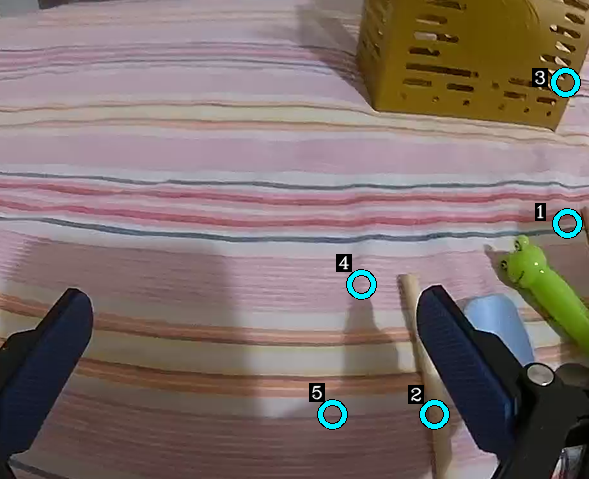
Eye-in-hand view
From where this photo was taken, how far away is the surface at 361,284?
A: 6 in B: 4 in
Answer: A
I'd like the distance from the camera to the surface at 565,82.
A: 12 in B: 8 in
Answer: B
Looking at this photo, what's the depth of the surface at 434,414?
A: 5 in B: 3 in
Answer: A
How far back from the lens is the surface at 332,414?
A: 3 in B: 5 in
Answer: B
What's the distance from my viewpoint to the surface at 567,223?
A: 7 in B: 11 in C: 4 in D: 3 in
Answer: A
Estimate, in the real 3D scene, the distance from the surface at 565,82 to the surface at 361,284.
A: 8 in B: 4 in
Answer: A
